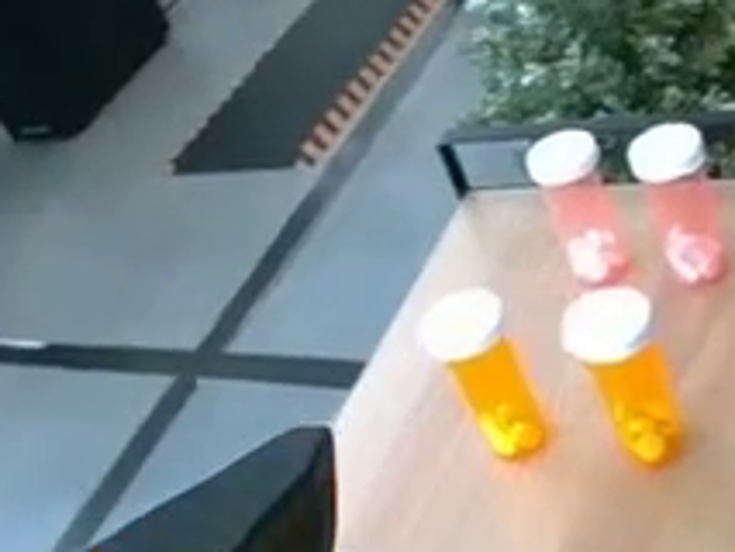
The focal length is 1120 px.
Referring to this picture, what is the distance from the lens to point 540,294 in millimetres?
457

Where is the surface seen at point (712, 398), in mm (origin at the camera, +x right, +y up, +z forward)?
(120, -42, 376)

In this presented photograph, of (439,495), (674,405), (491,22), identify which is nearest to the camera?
(674,405)

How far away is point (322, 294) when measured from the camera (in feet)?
7.538

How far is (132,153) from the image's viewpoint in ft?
10.250

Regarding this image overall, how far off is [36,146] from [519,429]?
3.204m

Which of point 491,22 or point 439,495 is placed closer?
point 439,495

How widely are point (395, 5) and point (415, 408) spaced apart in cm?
288.7

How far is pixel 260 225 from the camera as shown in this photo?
102.09 inches

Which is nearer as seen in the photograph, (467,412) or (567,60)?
(467,412)

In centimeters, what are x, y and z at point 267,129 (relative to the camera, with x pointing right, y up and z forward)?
(-24.5, 37.5, 293.0)

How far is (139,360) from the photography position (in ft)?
7.780

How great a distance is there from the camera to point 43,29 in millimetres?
3212

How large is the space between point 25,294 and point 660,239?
2.502 meters

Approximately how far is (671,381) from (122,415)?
78.82 inches

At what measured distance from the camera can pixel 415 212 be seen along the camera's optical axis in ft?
7.816

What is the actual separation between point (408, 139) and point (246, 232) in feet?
1.406

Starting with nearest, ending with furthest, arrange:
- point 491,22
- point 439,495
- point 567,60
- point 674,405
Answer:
point 674,405
point 439,495
point 567,60
point 491,22

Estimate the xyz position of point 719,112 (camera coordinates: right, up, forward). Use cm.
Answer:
(15.2, 7.1, 46.7)

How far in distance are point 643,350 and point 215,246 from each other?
7.550ft

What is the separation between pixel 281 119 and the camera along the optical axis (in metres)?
2.954

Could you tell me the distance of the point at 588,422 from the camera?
0.391 m
